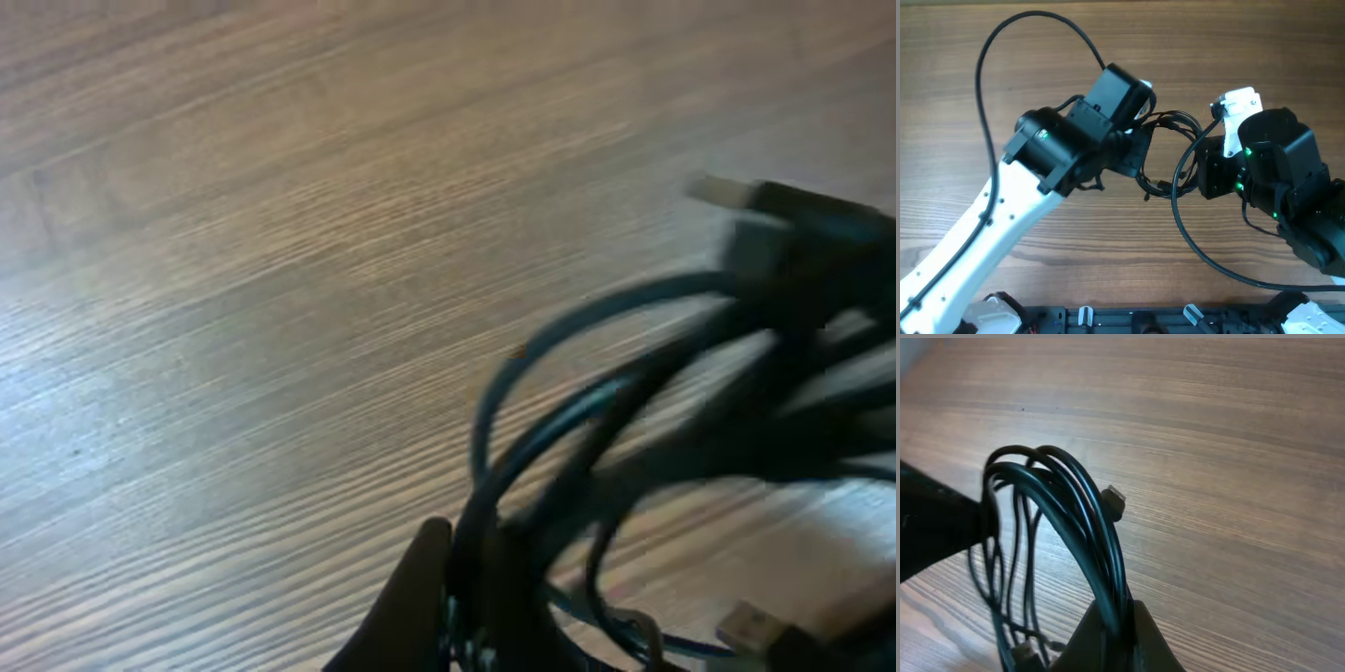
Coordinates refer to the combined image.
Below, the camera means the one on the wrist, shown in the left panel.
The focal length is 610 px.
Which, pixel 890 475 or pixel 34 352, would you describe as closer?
pixel 34 352

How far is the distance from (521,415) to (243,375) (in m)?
0.17

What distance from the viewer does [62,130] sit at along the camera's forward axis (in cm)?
35.1

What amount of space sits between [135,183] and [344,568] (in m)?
0.25

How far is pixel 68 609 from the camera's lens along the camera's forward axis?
0.34 meters

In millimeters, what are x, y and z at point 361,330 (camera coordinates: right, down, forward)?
(-51, -4, 361)

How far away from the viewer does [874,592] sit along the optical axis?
38.5 cm

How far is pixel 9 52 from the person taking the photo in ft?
1.15

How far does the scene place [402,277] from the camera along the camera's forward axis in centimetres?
36.5

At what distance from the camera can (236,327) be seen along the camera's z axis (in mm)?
355

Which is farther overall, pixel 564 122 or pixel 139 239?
pixel 564 122

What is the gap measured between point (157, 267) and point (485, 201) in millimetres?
196

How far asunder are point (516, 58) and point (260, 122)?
16.1cm

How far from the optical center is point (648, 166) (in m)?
0.38

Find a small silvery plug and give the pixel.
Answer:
(743, 192)

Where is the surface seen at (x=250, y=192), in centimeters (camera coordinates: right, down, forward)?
(-11.5, -8.4, 35.9)

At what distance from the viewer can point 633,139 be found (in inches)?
15.03
